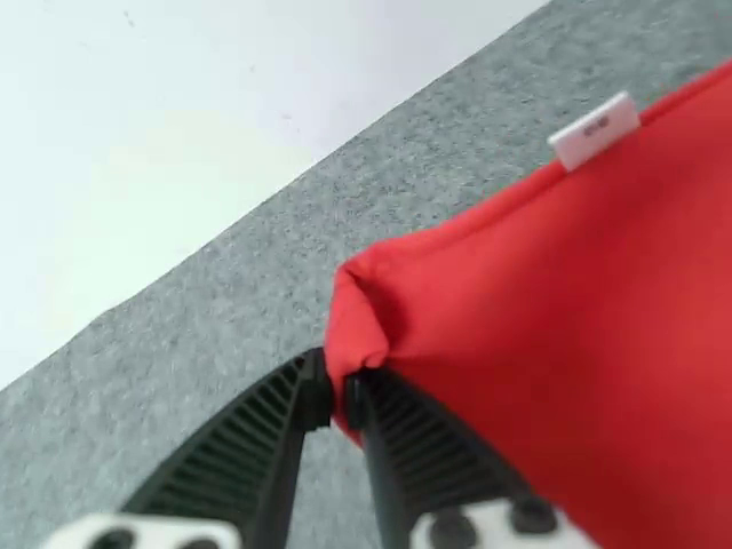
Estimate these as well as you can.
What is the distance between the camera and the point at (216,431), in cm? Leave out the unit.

9.8

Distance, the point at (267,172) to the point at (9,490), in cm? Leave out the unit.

23.3

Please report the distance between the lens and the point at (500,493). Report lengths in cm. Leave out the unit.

8.1

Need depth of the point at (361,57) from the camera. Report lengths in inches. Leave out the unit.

11.2

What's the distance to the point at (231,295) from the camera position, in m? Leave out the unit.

0.289

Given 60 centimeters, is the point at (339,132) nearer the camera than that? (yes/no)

yes

